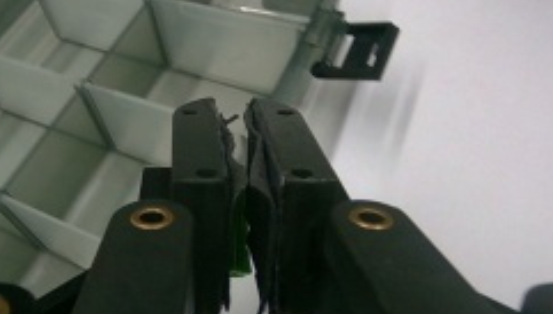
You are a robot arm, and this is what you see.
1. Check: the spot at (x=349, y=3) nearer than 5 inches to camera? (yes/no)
no
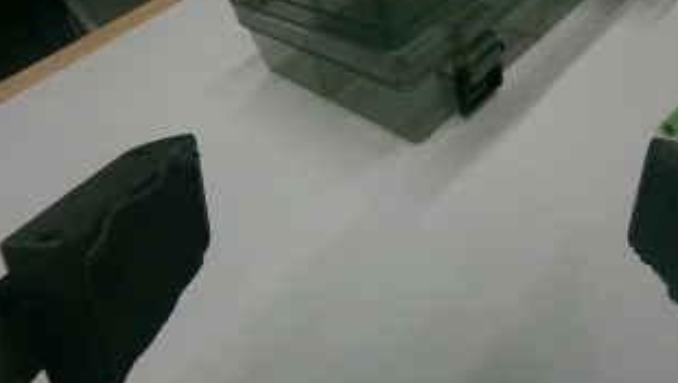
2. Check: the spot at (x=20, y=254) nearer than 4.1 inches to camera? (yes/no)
yes
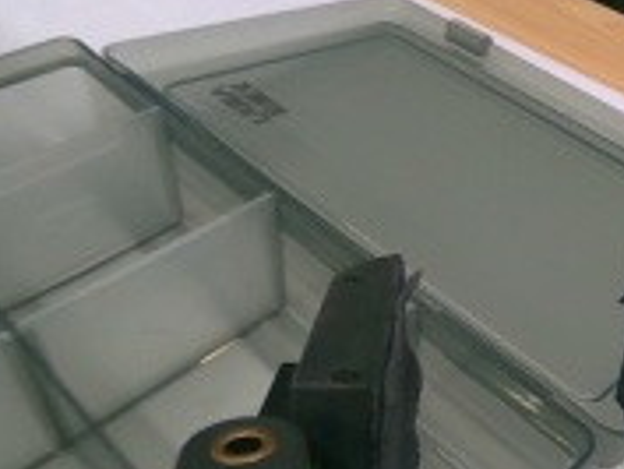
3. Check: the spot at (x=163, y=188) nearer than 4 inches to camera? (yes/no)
no
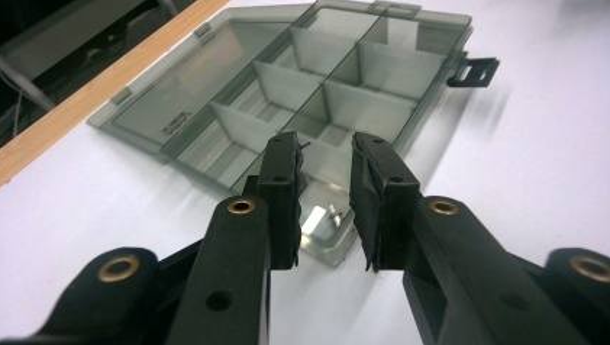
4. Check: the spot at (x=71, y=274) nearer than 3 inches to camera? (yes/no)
no
